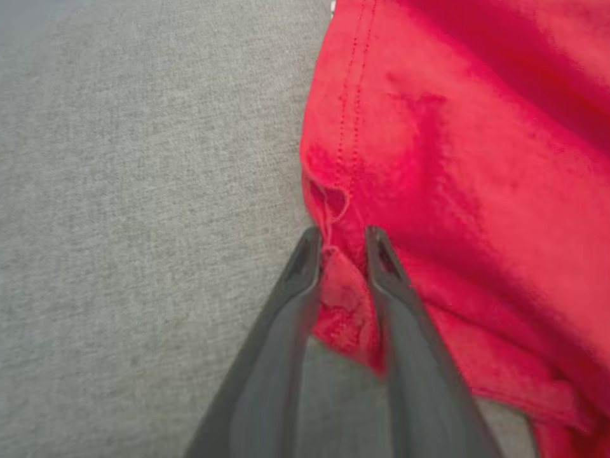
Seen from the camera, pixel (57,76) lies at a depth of 14.4 cm.
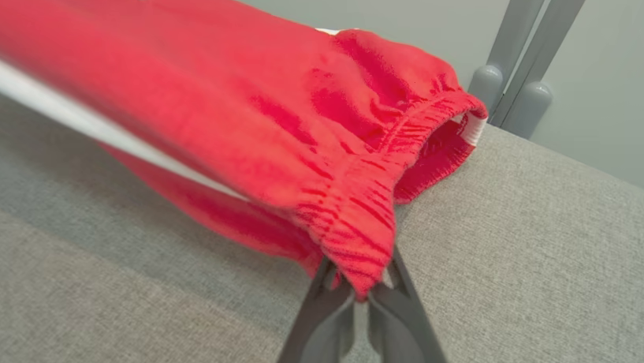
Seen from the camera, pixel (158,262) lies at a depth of 18.6 cm.
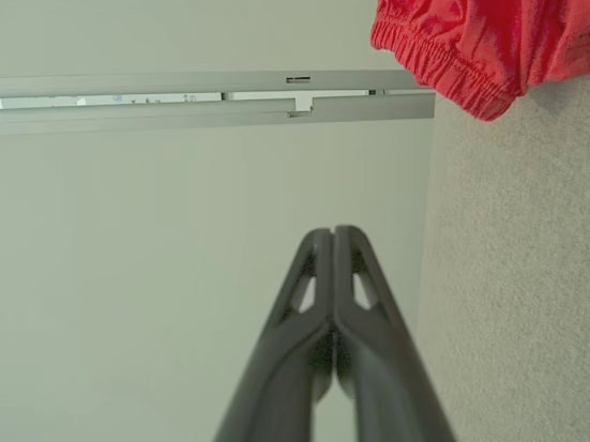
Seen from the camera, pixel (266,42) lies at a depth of 74.6 cm.
